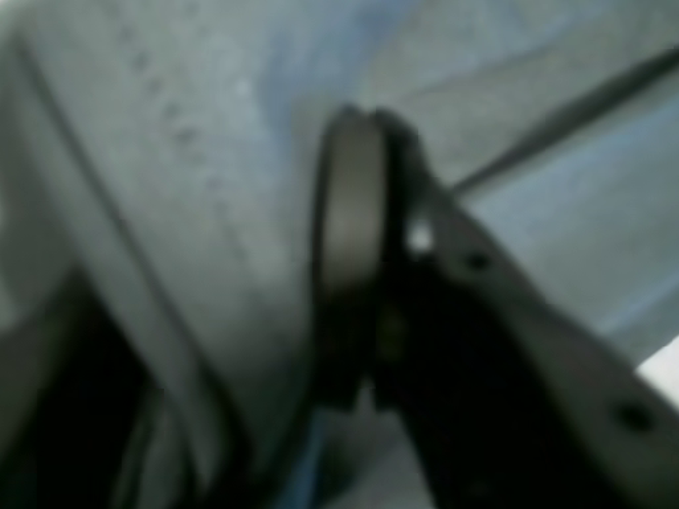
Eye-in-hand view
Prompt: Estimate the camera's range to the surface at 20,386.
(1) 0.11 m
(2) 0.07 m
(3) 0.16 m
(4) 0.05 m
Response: 2

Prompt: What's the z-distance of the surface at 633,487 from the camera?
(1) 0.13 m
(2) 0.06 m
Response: 2

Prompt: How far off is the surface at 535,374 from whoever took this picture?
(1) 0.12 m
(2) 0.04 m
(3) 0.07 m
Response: 3

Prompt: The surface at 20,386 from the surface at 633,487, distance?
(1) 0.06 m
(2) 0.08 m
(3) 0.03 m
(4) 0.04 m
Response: 1

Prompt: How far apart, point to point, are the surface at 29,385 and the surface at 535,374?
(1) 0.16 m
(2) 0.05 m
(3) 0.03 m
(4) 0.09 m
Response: 2

